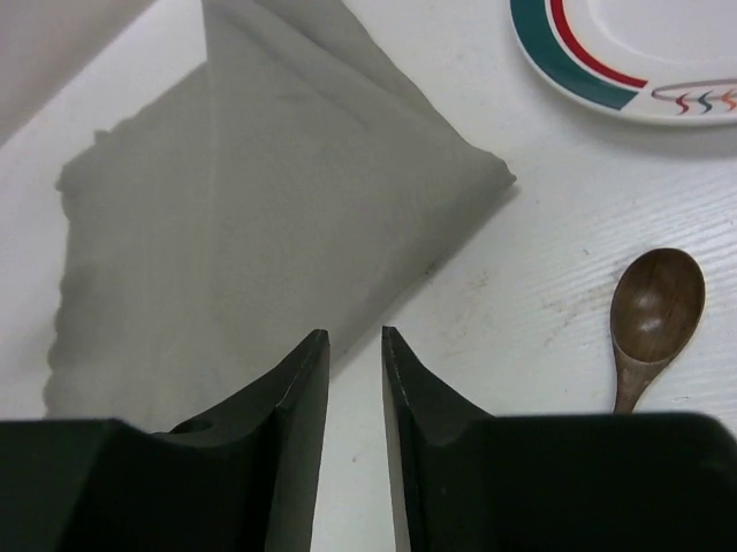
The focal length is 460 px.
Report the depth value at the spot at (139,21).
502 millimeters
What is the Euclidean distance between the spot at (68,32) and the spot at (139,21)?
125 millimeters
Farther one, the spot at (447,269) or the spot at (118,343)?
the spot at (118,343)
Find the distance between the spot at (68,32) and the camera.
553 millimeters
distance the spot at (220,536) and the spot at (615,20)
282 millimeters
What depth does the camera see the spot at (220,536) at?
59 millimeters
Depth-wise, the spot at (77,389) or the spot at (615,20): which comes first?
the spot at (615,20)
